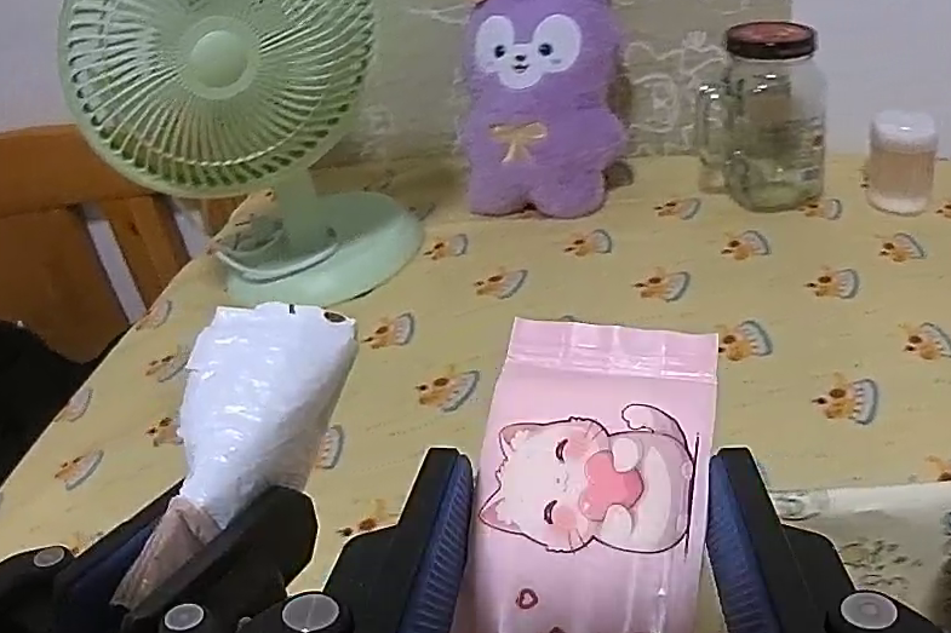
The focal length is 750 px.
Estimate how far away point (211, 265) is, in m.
0.61
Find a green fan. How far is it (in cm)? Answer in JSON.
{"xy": [218, 19], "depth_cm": 38.0}
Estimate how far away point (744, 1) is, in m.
0.61
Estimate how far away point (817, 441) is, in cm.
37.0
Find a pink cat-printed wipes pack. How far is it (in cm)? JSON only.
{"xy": [589, 522], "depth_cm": 11.4}
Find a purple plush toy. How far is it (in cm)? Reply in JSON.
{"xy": [542, 36], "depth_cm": 56.9}
